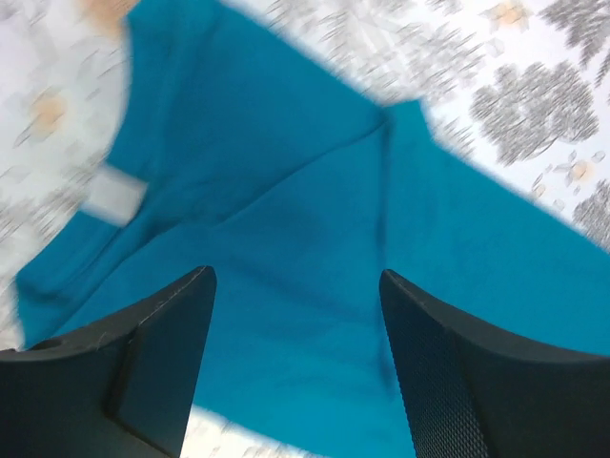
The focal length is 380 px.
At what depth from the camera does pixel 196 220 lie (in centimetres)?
20.2

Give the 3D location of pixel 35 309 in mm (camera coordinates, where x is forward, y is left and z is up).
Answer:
(204, 144, -42)

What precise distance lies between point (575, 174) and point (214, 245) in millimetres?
212

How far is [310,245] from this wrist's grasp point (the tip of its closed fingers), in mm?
60

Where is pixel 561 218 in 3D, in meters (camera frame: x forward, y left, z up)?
(0.222, -0.159, 0.009)

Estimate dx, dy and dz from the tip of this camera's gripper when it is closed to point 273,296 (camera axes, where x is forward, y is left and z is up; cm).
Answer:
(6.1, 1.2, -1.8)

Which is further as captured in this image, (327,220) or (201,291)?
(327,220)

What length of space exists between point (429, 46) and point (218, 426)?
25.3 cm

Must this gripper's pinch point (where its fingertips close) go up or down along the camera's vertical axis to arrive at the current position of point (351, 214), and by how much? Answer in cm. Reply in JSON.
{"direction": "up", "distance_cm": 2.8}

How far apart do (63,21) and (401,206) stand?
192mm

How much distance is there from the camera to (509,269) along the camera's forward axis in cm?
22.3

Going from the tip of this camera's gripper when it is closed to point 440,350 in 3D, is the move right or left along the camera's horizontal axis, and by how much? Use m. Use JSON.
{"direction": "right", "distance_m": 0.034}

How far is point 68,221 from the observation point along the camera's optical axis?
19.8 centimetres

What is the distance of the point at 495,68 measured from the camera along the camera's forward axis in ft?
0.65

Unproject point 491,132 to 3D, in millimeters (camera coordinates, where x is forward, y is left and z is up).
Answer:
(206, -108, 56)

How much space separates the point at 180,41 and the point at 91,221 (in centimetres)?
10.3

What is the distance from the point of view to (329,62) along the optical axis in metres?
0.19

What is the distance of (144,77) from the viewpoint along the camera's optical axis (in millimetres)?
183

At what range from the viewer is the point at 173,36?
179 millimetres

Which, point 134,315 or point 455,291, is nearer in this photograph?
point 134,315

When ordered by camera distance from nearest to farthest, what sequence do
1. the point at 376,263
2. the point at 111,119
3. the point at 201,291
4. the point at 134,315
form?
1. the point at 134,315
2. the point at 201,291
3. the point at 111,119
4. the point at 376,263

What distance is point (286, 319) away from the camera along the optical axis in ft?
0.70

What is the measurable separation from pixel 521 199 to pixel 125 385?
0.22 m

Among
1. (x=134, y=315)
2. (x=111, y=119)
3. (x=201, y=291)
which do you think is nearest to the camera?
(x=134, y=315)

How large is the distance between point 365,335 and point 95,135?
185mm

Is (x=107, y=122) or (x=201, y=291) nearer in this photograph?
(x=201, y=291)

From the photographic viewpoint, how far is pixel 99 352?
0.07m
